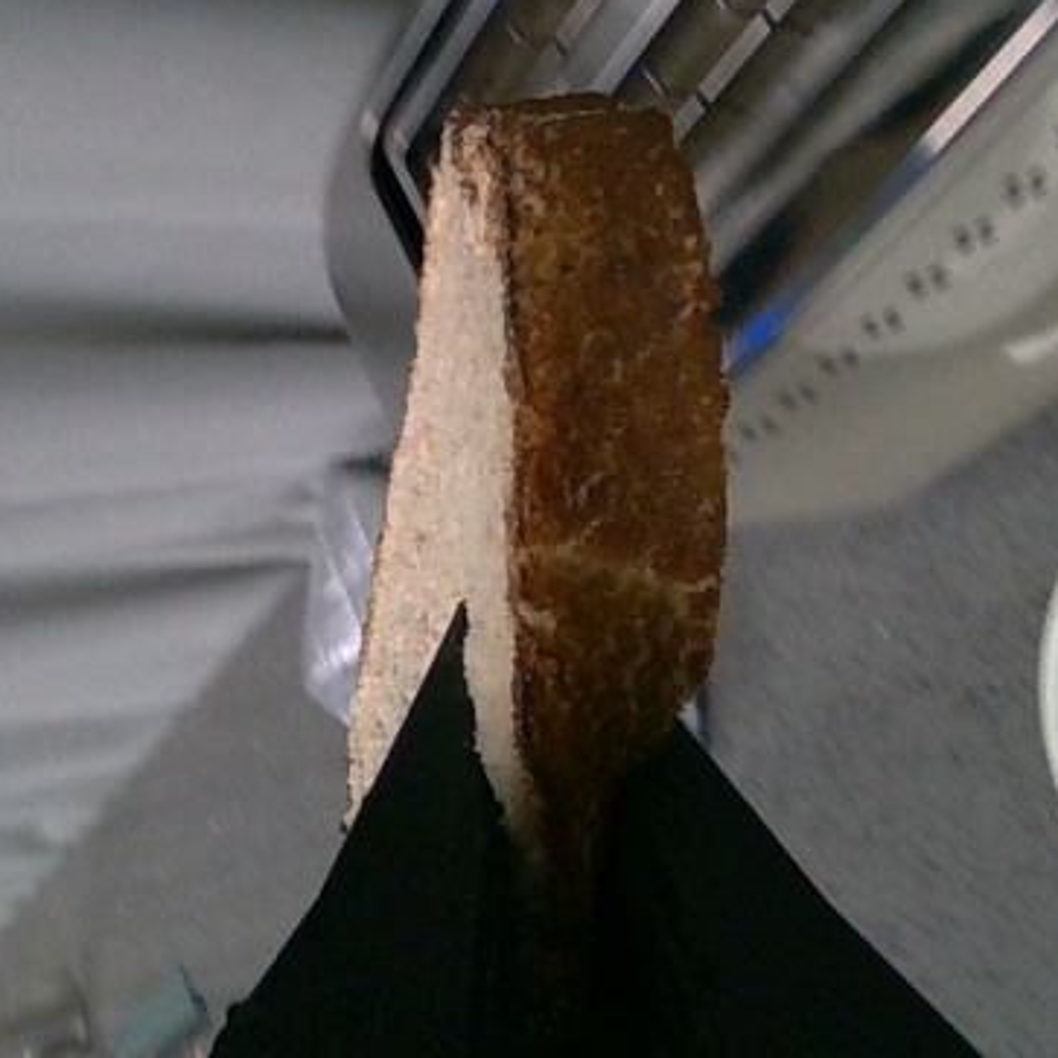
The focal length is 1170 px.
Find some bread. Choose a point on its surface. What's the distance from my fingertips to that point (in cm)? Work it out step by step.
Where the fingertips would meet: pixel (485, 633), depth ≈ 10.0 cm
Bread: pixel (558, 461), depth ≈ 7.5 cm
Ahead = object depth - fingertip depth = 7.5 - 10.0 = -2.5 cm
Right of the fingertips ≈ 0.3 cm
Down from the fingertips ≈ -1.7 cm
Distance = sqrt(ahead^2 + right^2 + down^2) = sqrt((-2.5)^2 + 0.3^2 + (-1.7)^2) = 3.0 cm
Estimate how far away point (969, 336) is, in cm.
27.4
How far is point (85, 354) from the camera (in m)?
0.512
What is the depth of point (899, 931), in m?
0.405
